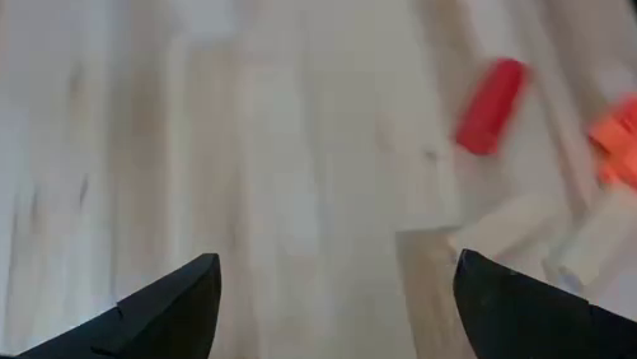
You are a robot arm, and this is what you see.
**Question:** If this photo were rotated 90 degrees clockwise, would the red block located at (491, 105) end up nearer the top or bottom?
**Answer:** bottom

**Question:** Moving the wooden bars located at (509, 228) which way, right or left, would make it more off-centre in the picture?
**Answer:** right

